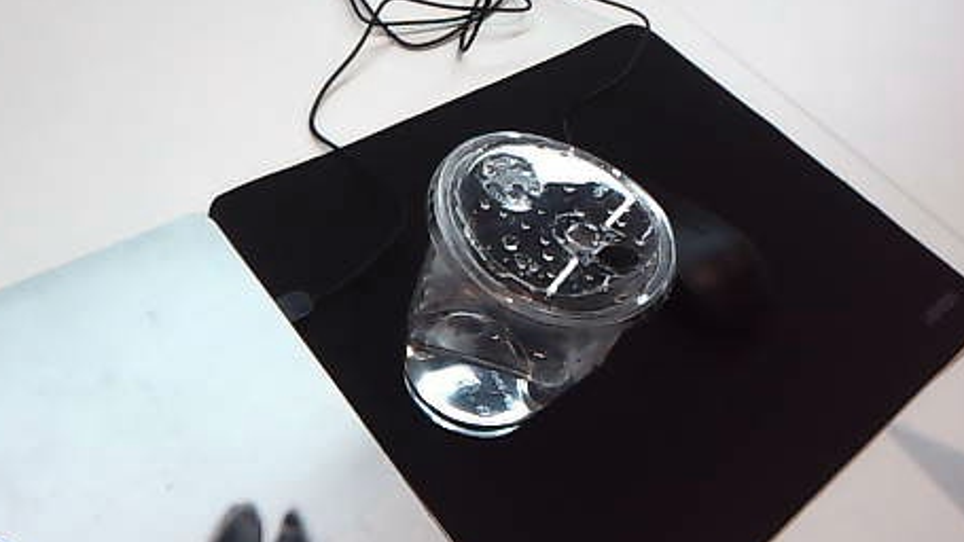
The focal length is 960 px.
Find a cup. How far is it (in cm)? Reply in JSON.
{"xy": [551, 255], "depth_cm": 36.0}
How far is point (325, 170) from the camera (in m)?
0.531
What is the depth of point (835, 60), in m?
0.707
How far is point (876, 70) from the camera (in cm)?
70.8
